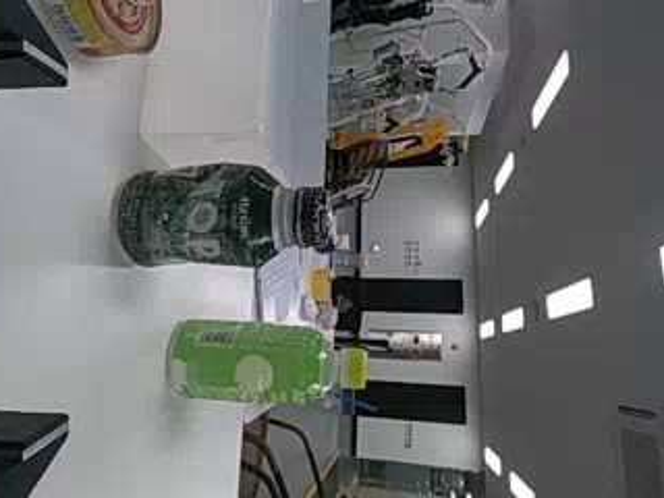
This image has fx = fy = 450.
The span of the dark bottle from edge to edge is 2.5in.
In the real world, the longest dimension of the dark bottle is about 5.4in.
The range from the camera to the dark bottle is 10.6in.
